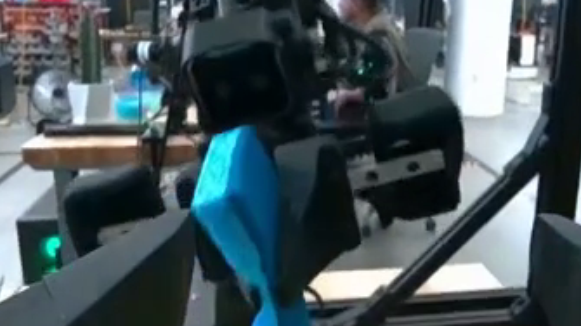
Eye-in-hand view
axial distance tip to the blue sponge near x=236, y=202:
7.9 cm
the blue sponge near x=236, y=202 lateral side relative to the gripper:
left
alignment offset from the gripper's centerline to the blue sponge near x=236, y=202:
4.0 cm to the left and 2.9 cm down
